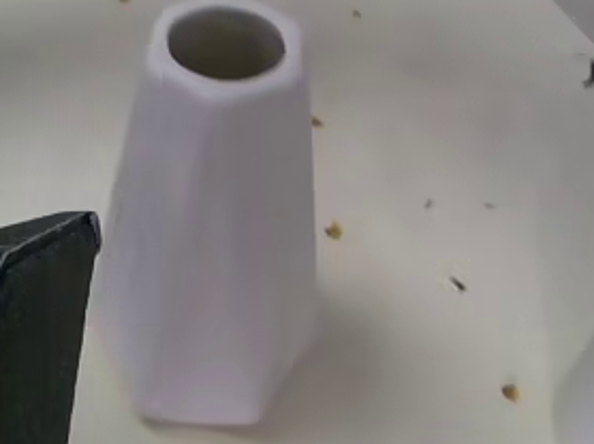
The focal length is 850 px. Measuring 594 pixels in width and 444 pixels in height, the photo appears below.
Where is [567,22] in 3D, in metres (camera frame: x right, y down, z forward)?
(0.153, -0.113, 0.471)

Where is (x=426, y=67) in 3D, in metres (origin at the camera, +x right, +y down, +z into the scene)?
(0.066, -0.079, 0.428)

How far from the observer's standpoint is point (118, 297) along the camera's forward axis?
262mm

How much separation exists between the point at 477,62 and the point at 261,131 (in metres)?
0.26

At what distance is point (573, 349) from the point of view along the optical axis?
33.6 centimetres

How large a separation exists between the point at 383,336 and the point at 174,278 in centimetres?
11.4

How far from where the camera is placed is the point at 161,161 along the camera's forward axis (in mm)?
217

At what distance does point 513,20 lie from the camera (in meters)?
0.46

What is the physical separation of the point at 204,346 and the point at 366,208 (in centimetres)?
12.8

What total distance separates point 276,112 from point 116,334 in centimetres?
10.8

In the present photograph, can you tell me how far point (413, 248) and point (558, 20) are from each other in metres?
0.20

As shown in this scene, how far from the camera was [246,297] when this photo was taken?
246mm

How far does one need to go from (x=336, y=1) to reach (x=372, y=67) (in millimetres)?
54

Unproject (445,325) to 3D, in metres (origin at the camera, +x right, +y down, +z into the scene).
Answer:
(0.058, 0.040, 0.334)

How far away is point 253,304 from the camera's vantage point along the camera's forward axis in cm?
24.9

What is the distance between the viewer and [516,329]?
33.8cm

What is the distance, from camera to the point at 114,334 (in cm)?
27.6

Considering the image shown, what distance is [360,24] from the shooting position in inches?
17.39
